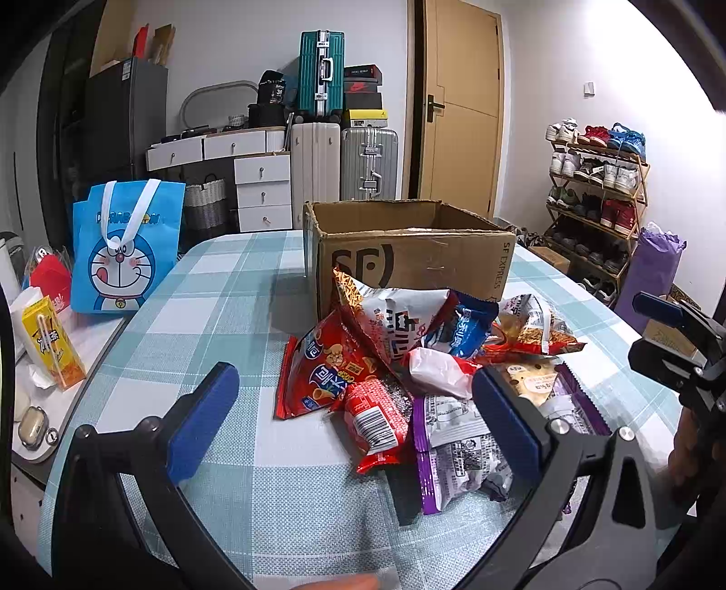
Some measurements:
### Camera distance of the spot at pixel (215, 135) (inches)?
54.2 inches

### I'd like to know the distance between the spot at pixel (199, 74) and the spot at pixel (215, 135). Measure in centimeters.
81.3 centimeters

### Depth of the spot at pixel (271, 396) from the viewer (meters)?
0.210 meters

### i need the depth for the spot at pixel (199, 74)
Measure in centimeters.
145.7 centimeters

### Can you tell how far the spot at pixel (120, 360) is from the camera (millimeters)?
213 millimeters

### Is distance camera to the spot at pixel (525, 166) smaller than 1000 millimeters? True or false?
false

